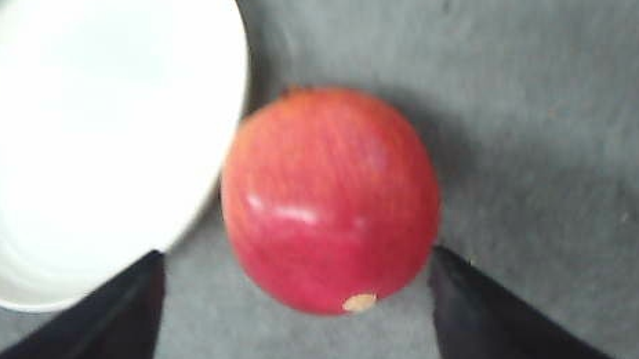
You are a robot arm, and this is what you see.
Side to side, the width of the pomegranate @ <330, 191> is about 74 millimeters.
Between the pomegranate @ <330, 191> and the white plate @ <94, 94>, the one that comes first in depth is the pomegranate.
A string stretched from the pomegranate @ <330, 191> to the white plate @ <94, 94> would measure 202 millimeters.
